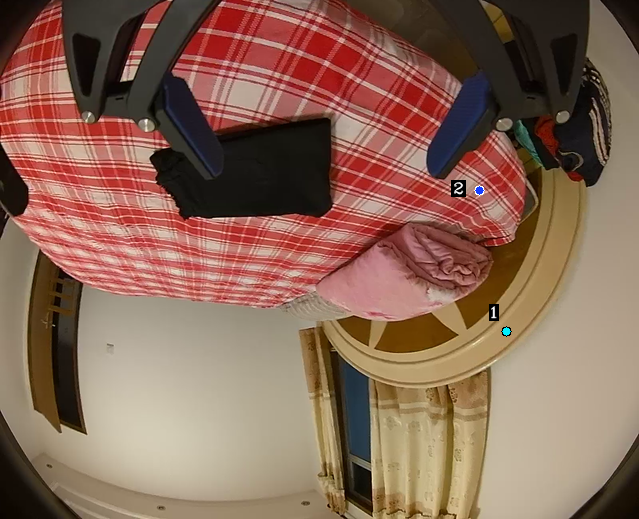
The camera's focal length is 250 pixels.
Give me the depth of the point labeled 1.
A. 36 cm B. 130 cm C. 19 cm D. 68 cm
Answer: D
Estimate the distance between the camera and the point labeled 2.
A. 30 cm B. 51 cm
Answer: B
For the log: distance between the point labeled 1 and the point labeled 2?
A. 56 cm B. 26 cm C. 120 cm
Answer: A
